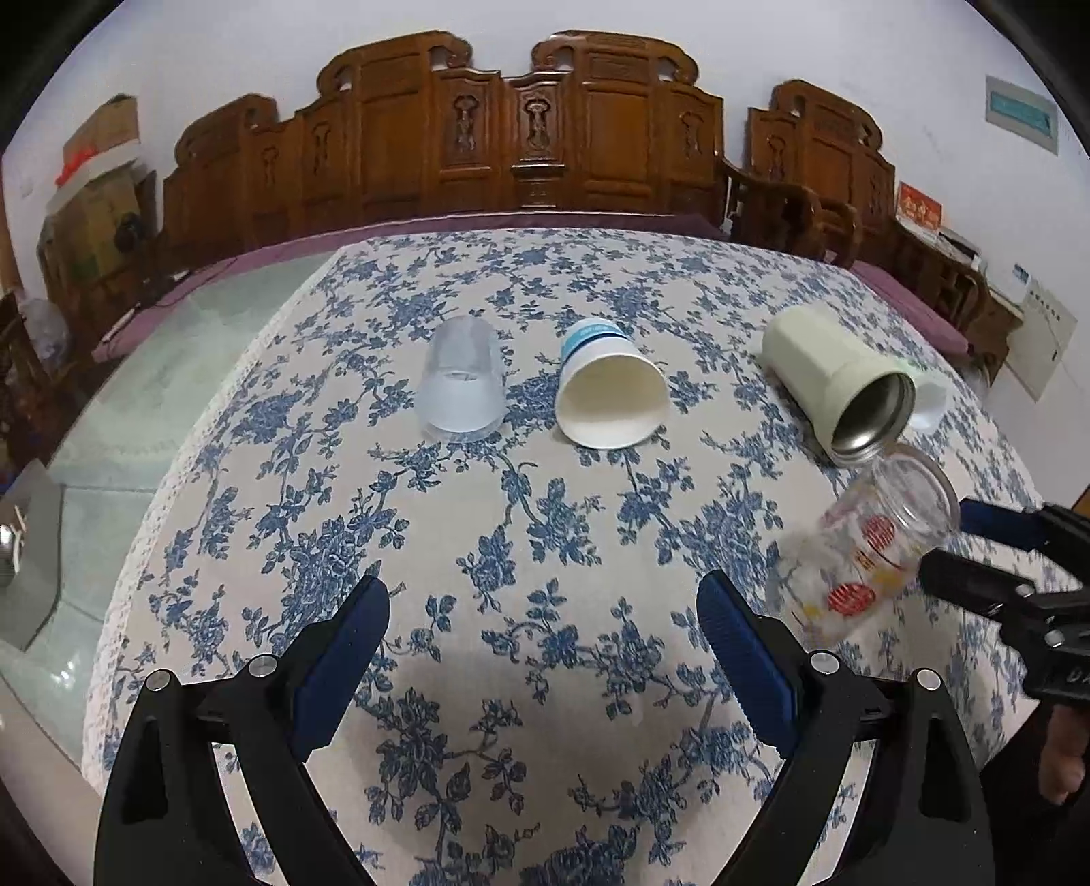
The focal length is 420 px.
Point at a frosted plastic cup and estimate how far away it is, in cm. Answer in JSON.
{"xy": [462, 380], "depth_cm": 25.8}
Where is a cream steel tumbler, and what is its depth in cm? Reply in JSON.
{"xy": [838, 380], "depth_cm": 23.3}
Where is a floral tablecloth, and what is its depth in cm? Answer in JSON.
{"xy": [519, 546], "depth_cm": 22.7}
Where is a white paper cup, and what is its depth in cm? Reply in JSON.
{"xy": [605, 388], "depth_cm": 25.2}
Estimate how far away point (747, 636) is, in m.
0.083
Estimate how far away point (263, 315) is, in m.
0.445
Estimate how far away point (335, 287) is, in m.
0.473
